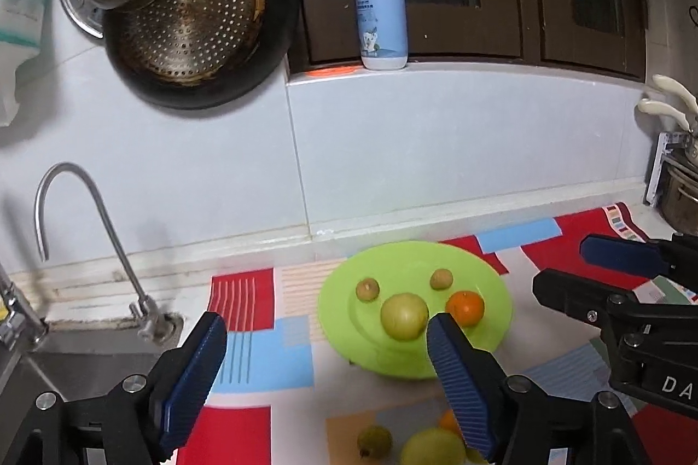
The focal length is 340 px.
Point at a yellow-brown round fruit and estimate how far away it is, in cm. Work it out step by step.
Pixel: (405, 313)
Edge pixels: (404, 292), (404, 341)
Apparent size = 341 - 292 = 49 px
True size ≈ 4.8 cm
Distance = focal length · true size / apparent size = 340 · 4.8 / 49 = 33.3 cm
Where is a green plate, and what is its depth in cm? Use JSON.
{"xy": [405, 266], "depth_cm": 42.7}
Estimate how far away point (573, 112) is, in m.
0.400
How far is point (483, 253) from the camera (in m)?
0.436
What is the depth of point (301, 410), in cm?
27.8
